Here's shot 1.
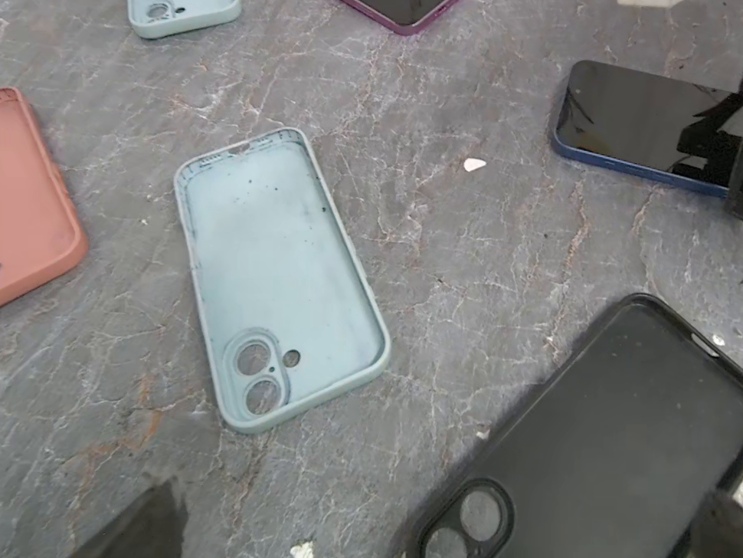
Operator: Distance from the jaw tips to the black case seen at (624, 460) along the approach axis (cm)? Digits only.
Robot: 8.0
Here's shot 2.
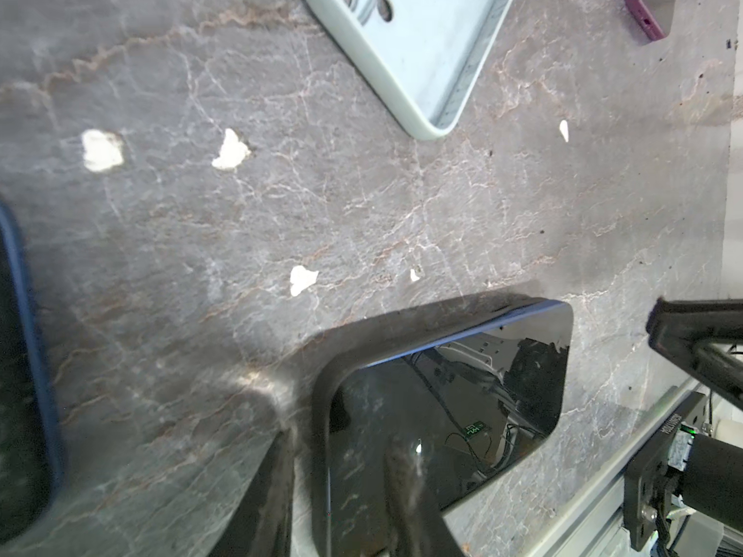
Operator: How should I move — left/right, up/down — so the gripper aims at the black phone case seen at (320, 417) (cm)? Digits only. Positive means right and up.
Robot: -0.5, 0.1
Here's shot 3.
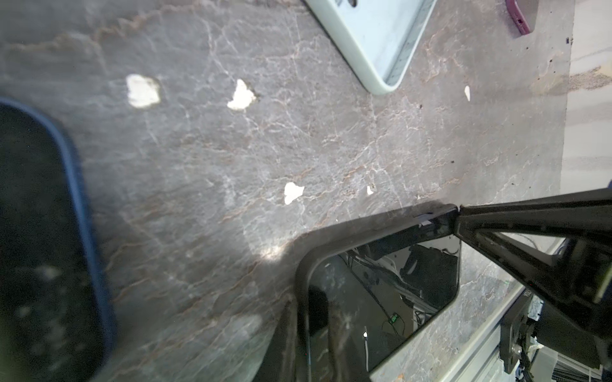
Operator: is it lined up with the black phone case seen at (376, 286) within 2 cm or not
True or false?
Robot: false
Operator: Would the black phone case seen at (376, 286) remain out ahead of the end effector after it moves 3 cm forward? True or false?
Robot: false
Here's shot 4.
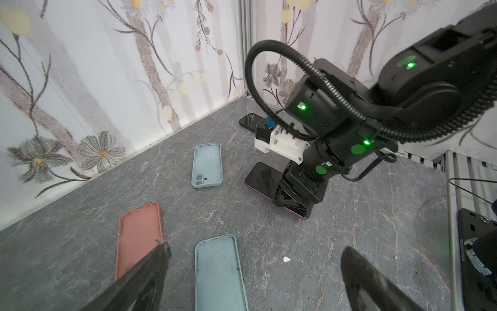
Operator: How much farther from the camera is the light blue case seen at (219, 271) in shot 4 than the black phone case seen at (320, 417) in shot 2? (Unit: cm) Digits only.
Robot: 19.1
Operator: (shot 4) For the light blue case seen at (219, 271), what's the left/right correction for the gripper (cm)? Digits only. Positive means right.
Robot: -5.8
